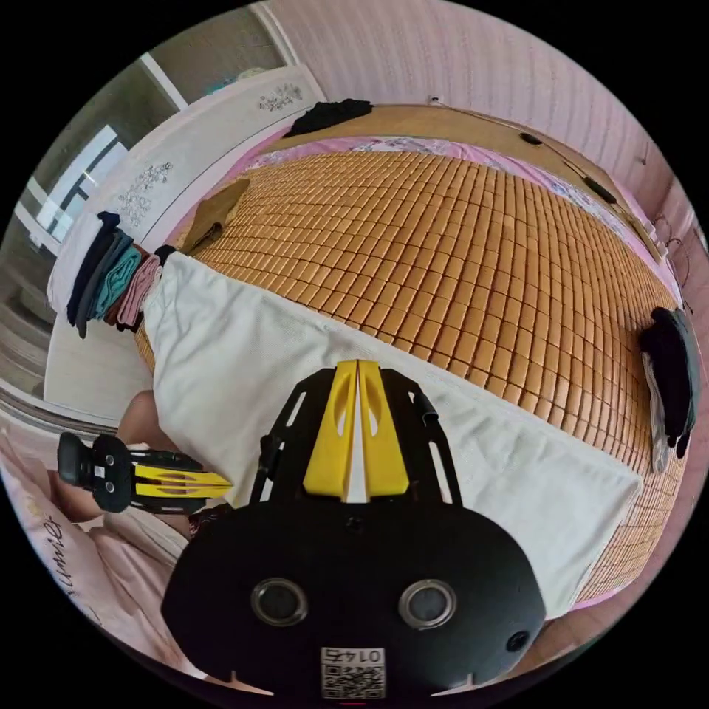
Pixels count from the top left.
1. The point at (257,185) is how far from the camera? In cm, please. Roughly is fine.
approximately 56 cm
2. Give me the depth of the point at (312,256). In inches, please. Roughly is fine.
approximately 14 in
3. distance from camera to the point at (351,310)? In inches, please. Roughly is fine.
approximately 12 in
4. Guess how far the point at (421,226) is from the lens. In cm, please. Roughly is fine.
approximately 33 cm
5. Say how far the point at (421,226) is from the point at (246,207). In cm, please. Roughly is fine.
approximately 56 cm
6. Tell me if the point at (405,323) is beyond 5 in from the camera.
yes
